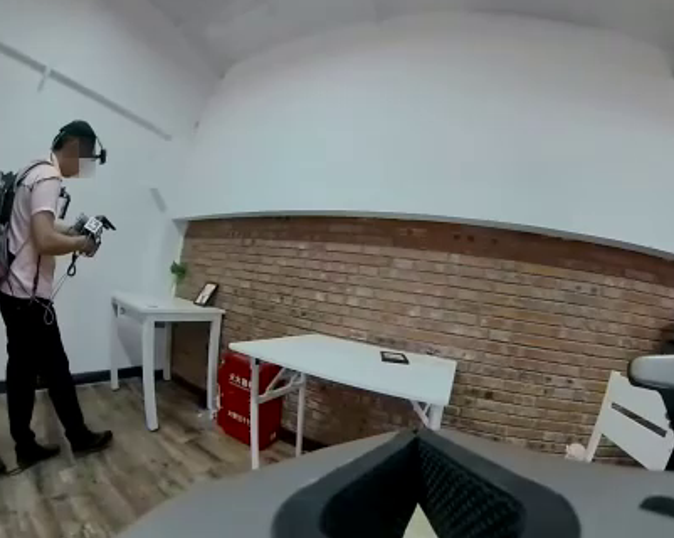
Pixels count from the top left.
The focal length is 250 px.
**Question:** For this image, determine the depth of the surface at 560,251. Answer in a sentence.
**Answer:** The range from the camera to the surface at 560,251 is 893 mm.

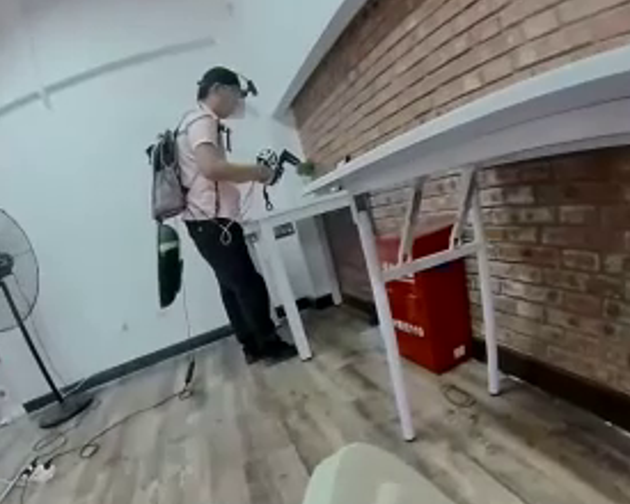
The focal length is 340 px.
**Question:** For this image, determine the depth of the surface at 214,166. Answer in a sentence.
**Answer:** The range from the camera to the surface at 214,166 is 1502 mm.

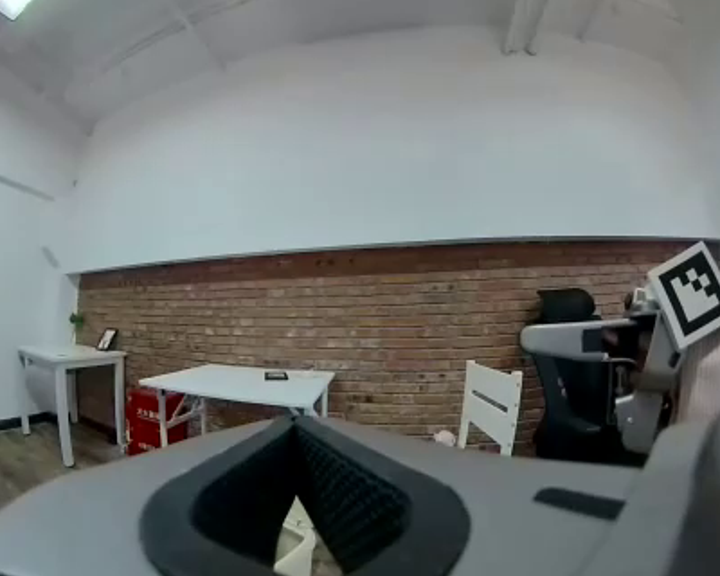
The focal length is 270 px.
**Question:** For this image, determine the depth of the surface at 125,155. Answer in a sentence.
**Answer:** The range from the camera to the surface at 125,155 is 1557 mm.

